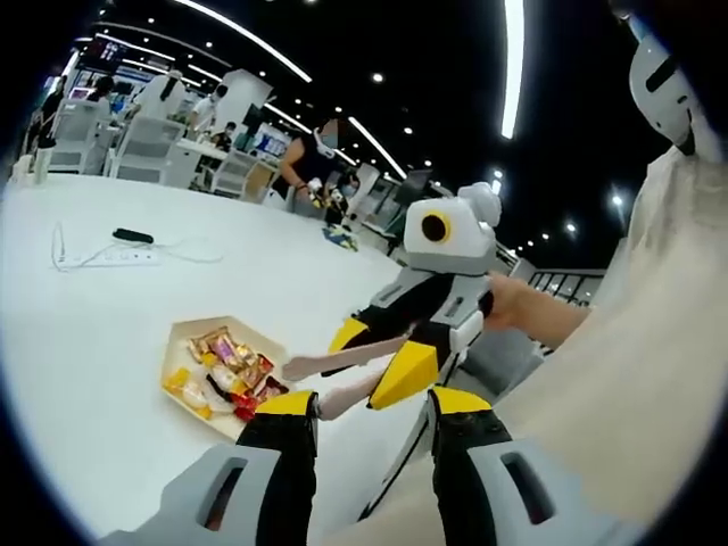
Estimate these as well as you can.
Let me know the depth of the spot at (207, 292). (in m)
0.411 metres
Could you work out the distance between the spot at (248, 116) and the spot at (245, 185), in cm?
129.8 centimetres
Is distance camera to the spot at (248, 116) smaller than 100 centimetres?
No
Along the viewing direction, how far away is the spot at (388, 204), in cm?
566.1 centimetres
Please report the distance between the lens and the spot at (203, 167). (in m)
2.141 metres
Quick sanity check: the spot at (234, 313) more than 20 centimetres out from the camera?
Yes
